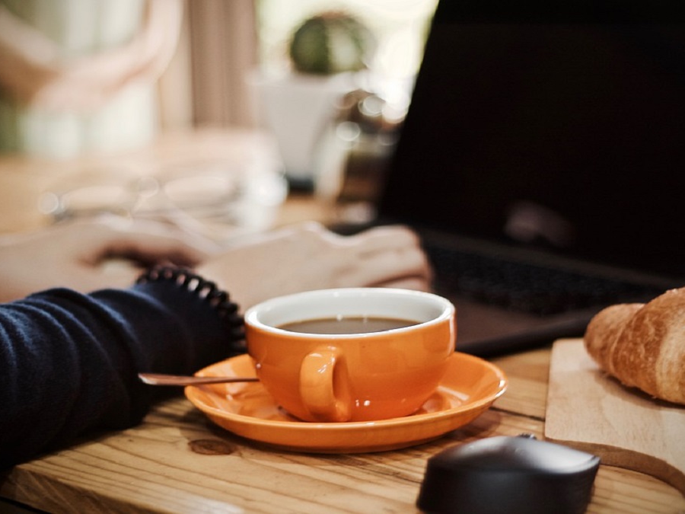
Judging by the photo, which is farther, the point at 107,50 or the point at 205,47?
the point at 205,47

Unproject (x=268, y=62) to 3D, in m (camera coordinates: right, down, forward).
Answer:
(-0.28, -0.74, 3.00)

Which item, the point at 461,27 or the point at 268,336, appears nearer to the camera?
the point at 268,336

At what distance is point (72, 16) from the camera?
8.55 feet

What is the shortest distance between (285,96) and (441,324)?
3.16 ft

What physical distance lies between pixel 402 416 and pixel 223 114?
2.83 m

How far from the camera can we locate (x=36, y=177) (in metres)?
1.70

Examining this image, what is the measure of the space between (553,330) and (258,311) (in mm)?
246

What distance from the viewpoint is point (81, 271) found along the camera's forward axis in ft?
2.33

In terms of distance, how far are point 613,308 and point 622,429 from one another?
117 mm

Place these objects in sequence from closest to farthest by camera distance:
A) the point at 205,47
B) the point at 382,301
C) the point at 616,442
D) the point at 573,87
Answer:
1. the point at 616,442
2. the point at 382,301
3. the point at 573,87
4. the point at 205,47

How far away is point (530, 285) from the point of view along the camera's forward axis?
71cm

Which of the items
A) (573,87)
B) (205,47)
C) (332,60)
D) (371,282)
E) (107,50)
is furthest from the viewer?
(205,47)

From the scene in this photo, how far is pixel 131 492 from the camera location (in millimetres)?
392

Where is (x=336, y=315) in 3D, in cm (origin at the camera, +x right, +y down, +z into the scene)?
(0, 4, 49)

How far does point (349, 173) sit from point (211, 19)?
202 cm

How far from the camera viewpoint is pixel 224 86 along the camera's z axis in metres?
3.10

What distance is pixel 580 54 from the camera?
2.79ft

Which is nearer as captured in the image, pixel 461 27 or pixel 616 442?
pixel 616 442

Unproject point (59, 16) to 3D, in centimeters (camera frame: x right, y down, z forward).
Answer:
(-93, -79, 259)

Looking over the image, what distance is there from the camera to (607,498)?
37 cm

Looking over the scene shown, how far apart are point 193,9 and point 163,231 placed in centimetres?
252

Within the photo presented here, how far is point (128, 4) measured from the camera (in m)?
2.72
